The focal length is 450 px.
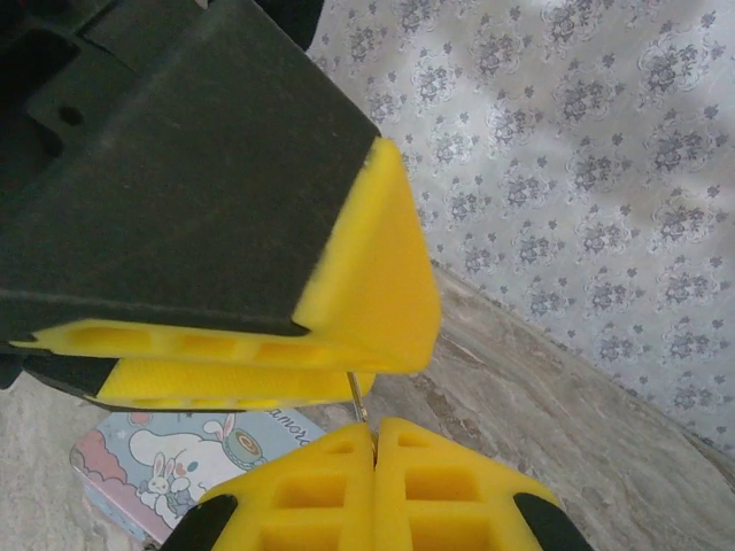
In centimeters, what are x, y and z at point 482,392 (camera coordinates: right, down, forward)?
(13.6, 14.1, 54.0)

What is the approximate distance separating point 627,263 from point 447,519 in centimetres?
55.5

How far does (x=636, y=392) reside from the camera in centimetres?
59.4

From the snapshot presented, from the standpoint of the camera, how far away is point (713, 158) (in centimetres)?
44.4

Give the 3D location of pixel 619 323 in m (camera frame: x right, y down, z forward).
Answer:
(0.316, 0.061, 0.564)

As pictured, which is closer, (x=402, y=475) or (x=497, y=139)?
(x=402, y=475)

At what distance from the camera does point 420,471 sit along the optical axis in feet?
0.234

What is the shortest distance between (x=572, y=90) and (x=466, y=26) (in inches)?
5.34

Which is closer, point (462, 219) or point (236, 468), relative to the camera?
point (236, 468)

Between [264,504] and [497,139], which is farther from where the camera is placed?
[497,139]

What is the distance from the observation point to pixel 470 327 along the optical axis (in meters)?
0.616

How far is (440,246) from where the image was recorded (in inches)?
25.09

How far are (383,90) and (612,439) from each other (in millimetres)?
525

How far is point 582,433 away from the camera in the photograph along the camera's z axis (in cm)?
54.3

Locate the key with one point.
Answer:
[357,397]

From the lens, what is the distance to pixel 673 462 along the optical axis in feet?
1.819

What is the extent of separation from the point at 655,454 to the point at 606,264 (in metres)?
0.248

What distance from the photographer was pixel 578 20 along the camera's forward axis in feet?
1.456
